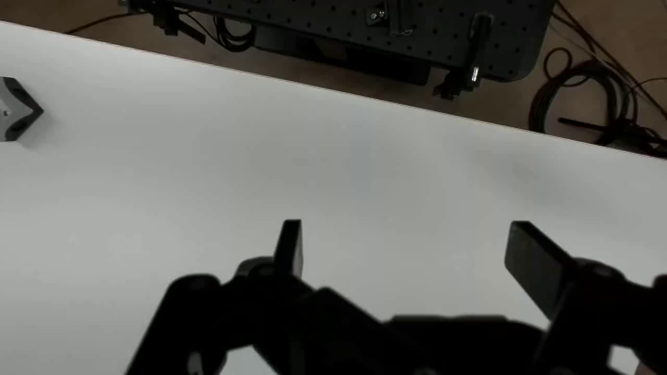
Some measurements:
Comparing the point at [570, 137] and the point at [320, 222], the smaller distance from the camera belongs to the point at [320, 222].
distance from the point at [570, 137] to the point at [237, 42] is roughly 1197 millimeters
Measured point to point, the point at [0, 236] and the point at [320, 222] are 586 millimeters apart.
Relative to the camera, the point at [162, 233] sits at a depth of 671 millimeters.
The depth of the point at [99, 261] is 689 millimeters.
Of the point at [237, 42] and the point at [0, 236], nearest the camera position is the point at [0, 236].
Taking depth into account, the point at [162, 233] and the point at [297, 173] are 262 millimeters apart.
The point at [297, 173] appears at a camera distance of 642 millimeters.
